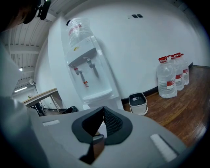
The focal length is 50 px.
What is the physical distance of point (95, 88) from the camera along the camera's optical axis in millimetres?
341

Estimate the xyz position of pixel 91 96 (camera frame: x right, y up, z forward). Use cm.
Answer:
(-8.9, -9.9, 32.9)

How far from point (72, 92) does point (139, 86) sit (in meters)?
0.913

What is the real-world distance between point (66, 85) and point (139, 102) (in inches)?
35.87

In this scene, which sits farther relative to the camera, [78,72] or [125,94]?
[125,94]

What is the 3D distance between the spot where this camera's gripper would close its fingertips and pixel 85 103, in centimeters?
30.6

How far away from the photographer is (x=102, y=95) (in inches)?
11.56

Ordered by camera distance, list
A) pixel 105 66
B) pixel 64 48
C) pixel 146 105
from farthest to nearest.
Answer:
1. pixel 64 48
2. pixel 146 105
3. pixel 105 66

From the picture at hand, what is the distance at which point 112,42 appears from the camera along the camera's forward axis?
0.554m

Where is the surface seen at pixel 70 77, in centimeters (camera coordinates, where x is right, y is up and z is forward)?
(-25.6, 3.6, 32.9)

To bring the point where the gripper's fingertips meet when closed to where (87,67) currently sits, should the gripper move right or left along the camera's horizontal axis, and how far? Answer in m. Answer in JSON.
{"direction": "left", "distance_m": 0.109}

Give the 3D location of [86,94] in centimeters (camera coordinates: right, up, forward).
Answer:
(-13.9, -9.4, 36.0)

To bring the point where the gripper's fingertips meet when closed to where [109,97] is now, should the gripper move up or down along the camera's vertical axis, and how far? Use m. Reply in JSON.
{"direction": "down", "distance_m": 0.042}

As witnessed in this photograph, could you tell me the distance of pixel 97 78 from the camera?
1.057 feet

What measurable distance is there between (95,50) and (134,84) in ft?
1.988

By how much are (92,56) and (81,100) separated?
33.2 centimetres

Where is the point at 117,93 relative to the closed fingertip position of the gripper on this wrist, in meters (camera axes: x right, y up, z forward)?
(0.083, -0.013, 0.190)

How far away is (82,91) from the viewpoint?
354mm

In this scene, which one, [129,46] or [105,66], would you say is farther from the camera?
[129,46]

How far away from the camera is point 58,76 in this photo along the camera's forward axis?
59.4cm

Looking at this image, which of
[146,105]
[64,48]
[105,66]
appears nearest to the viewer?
[105,66]

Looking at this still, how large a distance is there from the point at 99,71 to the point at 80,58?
15.9 centimetres

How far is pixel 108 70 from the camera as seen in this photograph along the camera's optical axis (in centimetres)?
28.1

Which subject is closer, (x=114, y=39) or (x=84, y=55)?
(x=84, y=55)

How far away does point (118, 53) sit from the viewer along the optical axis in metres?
0.573

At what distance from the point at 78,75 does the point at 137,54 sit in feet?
2.351

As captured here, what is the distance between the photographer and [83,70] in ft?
1.071
